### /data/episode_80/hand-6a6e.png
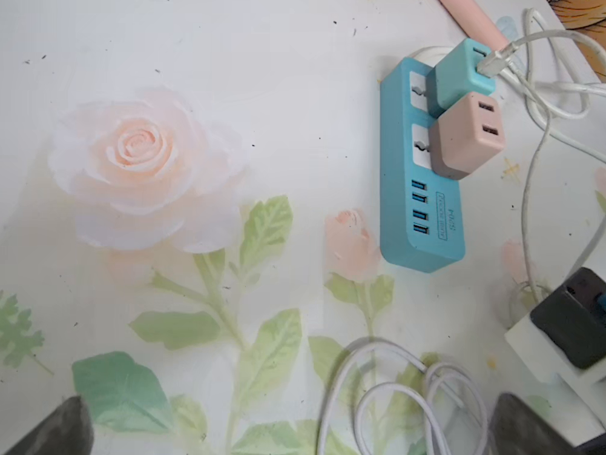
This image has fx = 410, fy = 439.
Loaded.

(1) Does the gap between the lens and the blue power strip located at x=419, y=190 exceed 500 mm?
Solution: nope
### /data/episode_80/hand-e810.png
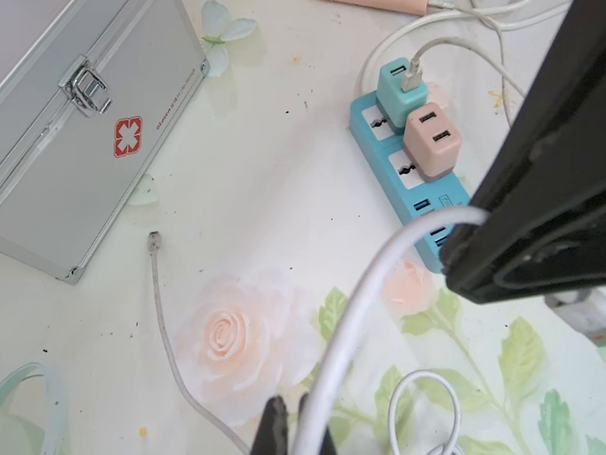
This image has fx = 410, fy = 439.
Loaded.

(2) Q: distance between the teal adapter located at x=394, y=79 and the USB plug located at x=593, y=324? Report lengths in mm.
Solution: 239
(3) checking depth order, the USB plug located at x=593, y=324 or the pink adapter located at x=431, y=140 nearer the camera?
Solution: USB plug
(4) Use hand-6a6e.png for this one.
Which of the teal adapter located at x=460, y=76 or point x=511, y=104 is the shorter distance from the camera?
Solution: teal adapter located at x=460, y=76
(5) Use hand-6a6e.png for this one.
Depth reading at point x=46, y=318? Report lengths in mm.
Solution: 206
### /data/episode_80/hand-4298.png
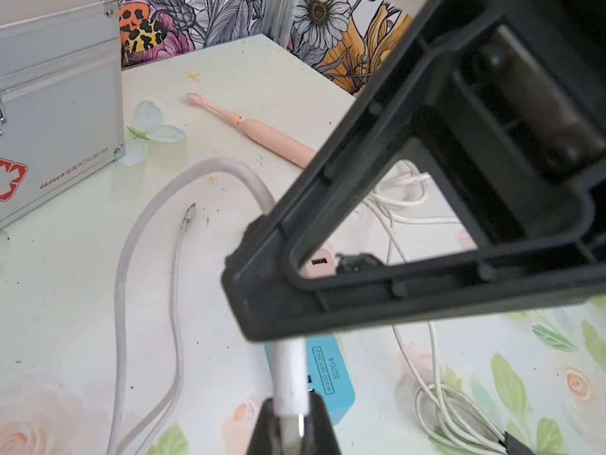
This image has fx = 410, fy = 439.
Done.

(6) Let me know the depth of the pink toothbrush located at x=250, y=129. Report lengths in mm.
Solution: 509
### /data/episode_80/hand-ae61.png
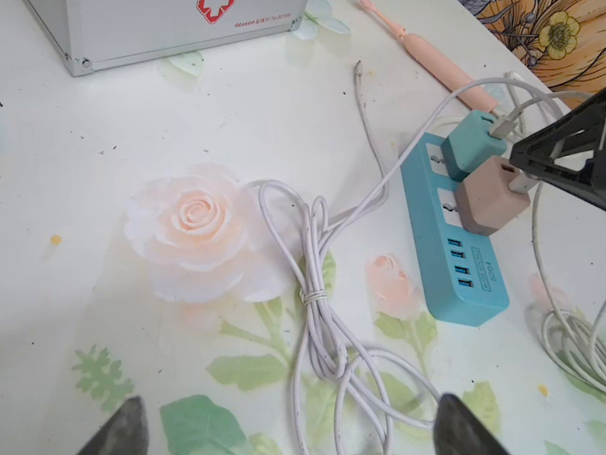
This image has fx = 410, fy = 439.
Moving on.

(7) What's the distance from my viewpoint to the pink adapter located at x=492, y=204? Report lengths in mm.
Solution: 308
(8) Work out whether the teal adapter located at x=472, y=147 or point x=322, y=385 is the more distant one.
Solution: teal adapter located at x=472, y=147
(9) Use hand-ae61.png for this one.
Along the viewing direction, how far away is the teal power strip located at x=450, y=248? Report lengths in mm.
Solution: 315
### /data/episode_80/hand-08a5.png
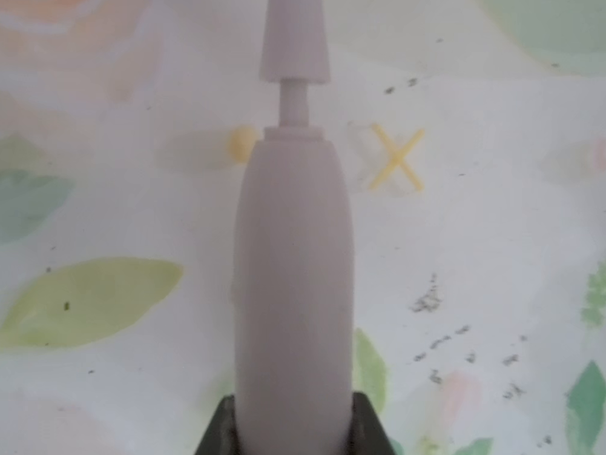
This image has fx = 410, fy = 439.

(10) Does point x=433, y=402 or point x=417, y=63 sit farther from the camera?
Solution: point x=433, y=402
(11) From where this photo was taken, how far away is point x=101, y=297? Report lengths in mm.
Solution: 135
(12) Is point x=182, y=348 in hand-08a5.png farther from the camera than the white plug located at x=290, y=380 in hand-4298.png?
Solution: yep
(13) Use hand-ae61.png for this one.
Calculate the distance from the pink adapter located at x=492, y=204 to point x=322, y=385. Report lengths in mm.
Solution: 175
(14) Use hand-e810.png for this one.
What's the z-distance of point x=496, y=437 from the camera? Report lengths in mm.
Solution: 302
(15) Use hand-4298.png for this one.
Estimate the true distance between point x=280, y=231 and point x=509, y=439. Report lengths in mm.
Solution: 344
